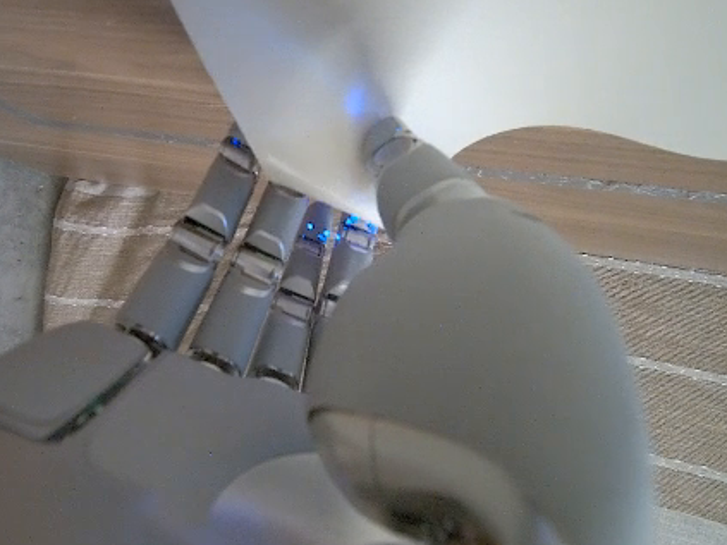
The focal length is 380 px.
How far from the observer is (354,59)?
0.117 metres

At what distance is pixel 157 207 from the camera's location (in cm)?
54.0

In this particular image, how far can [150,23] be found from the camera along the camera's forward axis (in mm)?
143

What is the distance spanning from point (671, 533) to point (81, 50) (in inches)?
29.42

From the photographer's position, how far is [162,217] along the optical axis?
0.541 m

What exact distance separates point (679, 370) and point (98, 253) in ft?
2.643

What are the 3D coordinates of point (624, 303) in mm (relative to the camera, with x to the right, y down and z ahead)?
(318, 37, 540)

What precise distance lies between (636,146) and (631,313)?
402 mm

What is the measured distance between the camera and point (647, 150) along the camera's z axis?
21.0 centimetres

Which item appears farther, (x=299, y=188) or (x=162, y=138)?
(x=162, y=138)

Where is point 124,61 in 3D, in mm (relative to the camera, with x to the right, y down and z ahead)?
(-116, -95, 174)

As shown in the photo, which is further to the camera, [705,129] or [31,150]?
[31,150]

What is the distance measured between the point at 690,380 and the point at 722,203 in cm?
35.8

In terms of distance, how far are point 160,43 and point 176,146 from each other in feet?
0.525

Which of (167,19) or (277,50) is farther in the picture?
(167,19)

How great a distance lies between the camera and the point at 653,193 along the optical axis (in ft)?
0.899

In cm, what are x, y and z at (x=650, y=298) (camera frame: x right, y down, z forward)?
(34.6, 3.1, 54.0)

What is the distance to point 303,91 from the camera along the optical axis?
11.6cm

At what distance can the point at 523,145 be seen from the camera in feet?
0.720

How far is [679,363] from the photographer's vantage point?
0.540m

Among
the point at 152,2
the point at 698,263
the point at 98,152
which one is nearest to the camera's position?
the point at 152,2

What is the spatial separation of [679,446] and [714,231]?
0.322m

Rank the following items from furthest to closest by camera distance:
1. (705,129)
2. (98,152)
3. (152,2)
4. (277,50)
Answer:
1. (98,152)
2. (705,129)
3. (152,2)
4. (277,50)
